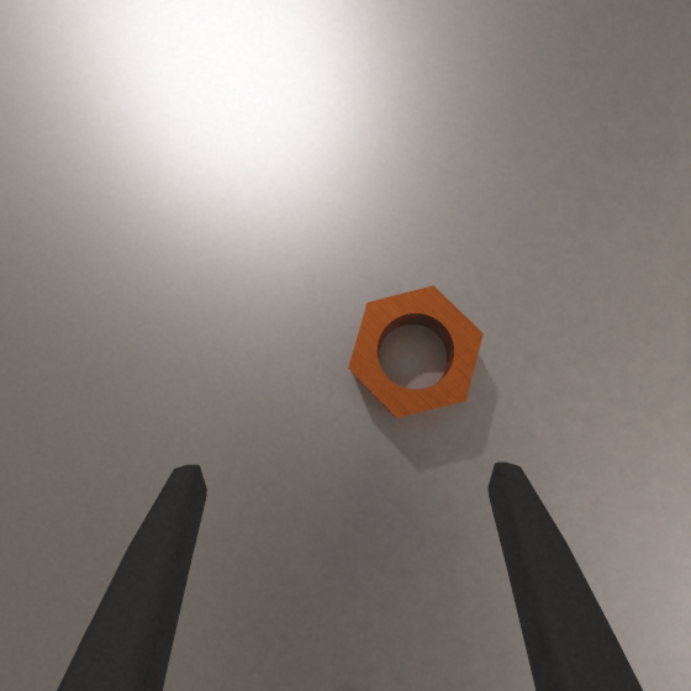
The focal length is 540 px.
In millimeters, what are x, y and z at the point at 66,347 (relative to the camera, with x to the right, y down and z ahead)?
(-105, 1, 201)

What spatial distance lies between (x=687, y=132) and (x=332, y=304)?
0.14m

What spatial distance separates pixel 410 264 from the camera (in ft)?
0.64

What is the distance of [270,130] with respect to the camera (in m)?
0.21

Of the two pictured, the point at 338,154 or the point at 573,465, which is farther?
the point at 338,154

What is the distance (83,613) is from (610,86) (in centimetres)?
26.9

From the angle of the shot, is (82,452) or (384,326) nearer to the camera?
(384,326)

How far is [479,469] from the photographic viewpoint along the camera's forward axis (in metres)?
0.18

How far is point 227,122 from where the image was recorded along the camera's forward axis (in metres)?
0.21

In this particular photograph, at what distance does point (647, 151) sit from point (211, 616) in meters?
0.23

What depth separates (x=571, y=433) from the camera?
0.18 m

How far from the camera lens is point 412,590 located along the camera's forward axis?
180mm

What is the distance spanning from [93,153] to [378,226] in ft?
0.38

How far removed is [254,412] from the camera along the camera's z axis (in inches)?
7.58

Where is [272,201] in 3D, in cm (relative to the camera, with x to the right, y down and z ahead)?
(-2.8, -5.5, 20.3)

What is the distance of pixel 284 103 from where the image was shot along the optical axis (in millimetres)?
208

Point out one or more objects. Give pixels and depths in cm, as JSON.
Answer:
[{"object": "nut", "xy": [433, 318], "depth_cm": 17.3}]
